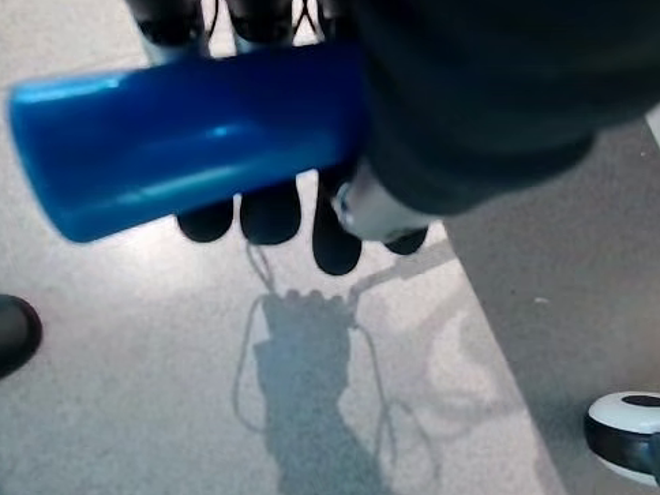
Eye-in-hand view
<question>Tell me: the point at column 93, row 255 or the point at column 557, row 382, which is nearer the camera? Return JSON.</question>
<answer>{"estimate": "point at column 93, row 255"}</answer>
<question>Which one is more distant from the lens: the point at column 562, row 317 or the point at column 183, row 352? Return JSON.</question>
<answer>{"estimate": "point at column 562, row 317"}</answer>
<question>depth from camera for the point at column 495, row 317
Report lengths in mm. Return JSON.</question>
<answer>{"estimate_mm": 465}</answer>
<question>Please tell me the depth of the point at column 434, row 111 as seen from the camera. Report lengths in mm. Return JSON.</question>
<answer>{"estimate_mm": 72}</answer>
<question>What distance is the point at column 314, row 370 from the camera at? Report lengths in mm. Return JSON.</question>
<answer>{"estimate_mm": 403}</answer>
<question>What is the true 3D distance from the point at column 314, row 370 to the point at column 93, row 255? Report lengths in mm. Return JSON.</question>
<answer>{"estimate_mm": 221}</answer>
